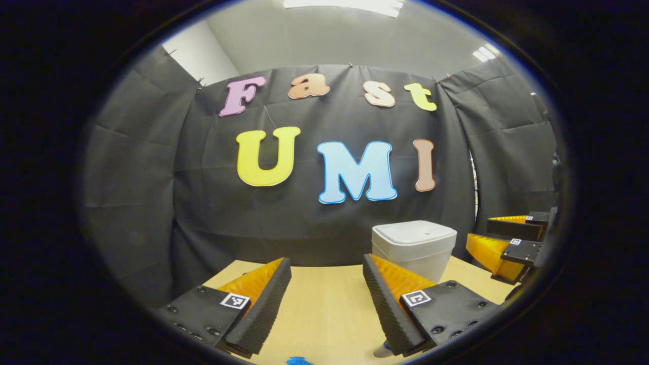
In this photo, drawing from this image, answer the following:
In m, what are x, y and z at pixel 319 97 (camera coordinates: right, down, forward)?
(-0.023, -0.440, 0.603)

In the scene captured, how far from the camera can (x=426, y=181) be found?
57.0cm

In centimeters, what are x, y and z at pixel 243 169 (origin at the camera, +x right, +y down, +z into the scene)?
(-31.7, -7.8, 57.1)

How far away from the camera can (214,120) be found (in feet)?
1.960

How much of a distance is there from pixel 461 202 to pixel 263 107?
104.7 centimetres

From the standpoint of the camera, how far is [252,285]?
83mm

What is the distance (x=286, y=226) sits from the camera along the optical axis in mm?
568

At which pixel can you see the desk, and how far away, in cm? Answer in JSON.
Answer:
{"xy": [324, 304], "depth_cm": 30.8}

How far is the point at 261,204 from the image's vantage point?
22.54 inches

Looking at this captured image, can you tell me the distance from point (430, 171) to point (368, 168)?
0.280m

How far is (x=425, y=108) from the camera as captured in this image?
1.974 ft

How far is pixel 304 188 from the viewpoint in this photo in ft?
1.892

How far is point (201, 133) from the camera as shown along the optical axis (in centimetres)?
59.3

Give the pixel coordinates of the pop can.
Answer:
(384, 348)

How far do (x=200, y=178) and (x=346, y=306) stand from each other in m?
0.778

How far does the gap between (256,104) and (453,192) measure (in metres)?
1.019
